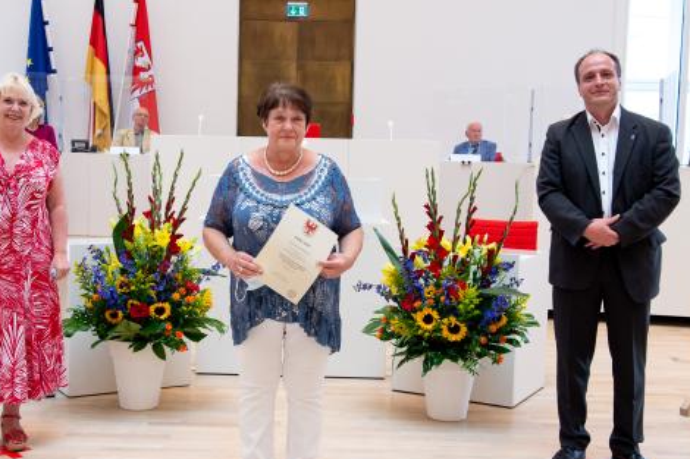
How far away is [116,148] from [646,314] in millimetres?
5647

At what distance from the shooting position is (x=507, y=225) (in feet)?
13.6

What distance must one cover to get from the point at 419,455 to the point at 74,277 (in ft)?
6.07

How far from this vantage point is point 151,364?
3986mm

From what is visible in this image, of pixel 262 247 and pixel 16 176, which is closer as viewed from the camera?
pixel 262 247

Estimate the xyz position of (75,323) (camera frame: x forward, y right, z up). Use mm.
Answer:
(3917, -1264, -441)

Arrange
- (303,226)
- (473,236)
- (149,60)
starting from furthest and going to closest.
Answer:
(149,60) > (473,236) > (303,226)

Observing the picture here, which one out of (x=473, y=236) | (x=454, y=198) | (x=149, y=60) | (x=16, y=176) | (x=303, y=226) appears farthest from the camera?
(x=149, y=60)

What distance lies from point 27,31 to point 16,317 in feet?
22.0

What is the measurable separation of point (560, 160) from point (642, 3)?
741cm

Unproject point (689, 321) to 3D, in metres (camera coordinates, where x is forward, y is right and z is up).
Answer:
(7.20, 2.83, -0.77)

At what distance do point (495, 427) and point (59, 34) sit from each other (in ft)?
23.2

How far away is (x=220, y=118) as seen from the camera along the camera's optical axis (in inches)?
368

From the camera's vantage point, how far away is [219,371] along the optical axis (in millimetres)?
4755

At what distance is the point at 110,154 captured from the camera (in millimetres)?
7931

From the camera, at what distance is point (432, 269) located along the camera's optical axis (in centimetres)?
387

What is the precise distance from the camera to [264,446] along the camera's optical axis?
8.95ft

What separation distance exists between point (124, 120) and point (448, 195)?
3.66 metres

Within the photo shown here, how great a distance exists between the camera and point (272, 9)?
30.4ft

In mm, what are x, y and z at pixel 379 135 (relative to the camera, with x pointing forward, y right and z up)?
(9422, 374, 1033)

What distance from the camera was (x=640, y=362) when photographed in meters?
3.40

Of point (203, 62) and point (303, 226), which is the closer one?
point (303, 226)

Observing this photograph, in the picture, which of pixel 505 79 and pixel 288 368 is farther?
pixel 505 79
